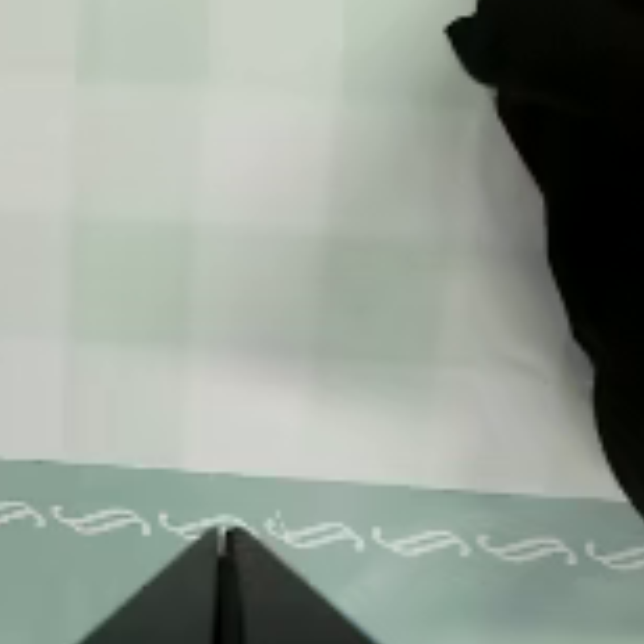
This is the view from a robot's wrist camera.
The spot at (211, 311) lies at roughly 31 centimeters from the camera.
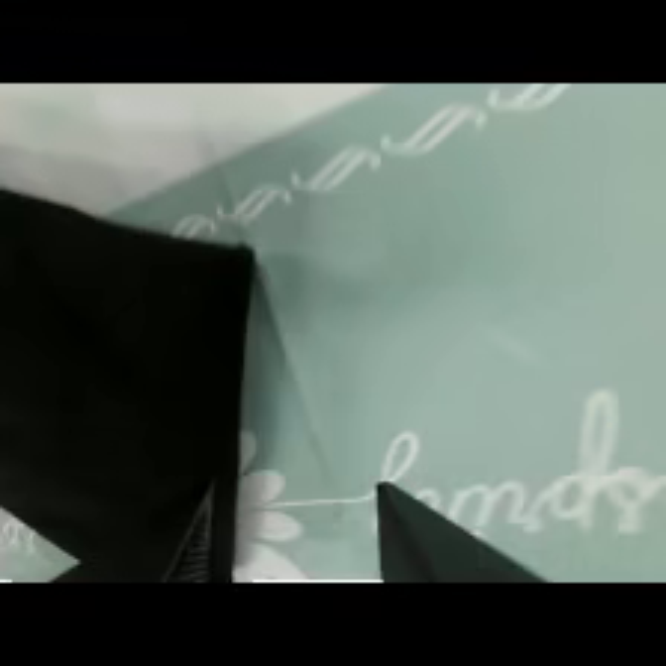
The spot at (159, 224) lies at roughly 28 centimeters from the camera.
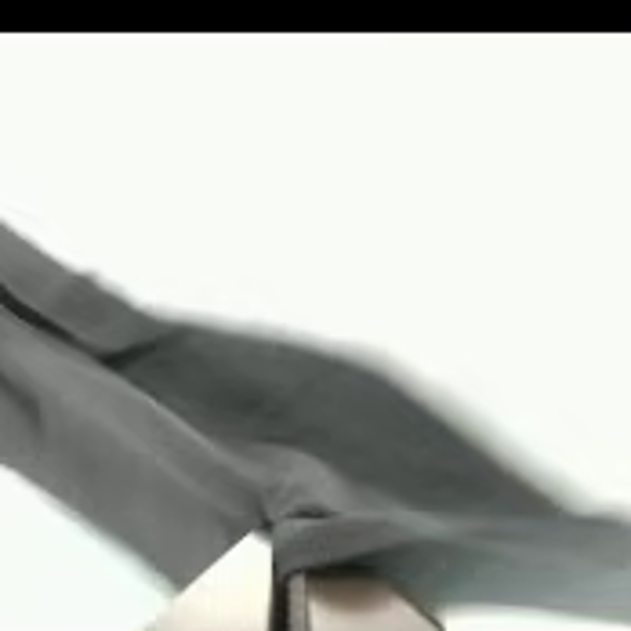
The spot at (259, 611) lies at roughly 14 centimeters from the camera.
